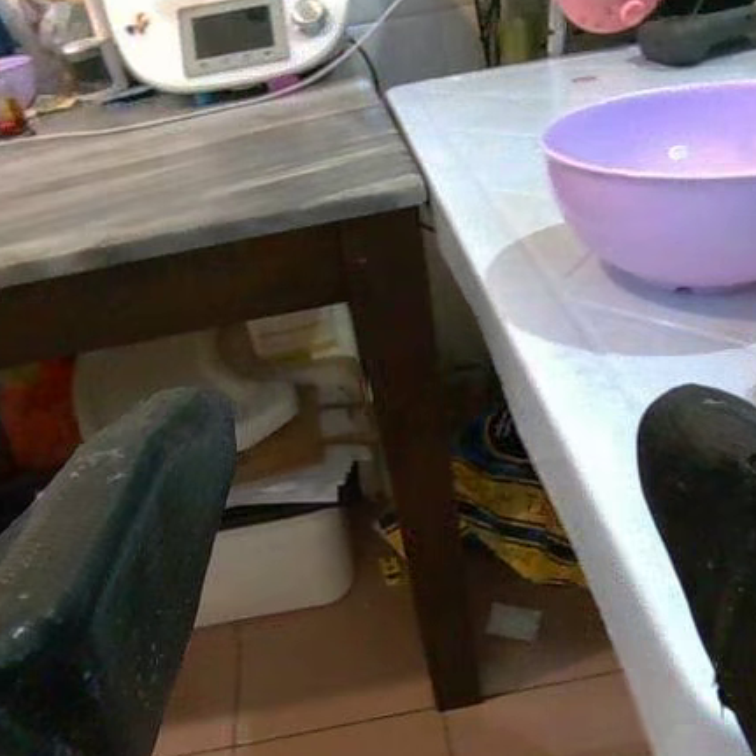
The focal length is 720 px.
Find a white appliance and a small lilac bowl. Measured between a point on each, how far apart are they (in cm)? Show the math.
White appliance: at (195, 28), depth ≈ 78.1 cm
Small lilac bowl: at (709, 186), depth ≈ 24.0 cm
Gap in the image plane ≈ 45.9 cm
Depth gap = 78.1 - 24.0 = 54.1 cm
Straight-line distance = √(gap in the image plane² + depth gap²) = √(45.9² + 54.1²) = 70.9 cm
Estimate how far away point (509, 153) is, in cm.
50.4
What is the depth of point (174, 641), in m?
0.079
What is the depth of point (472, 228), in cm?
40.1
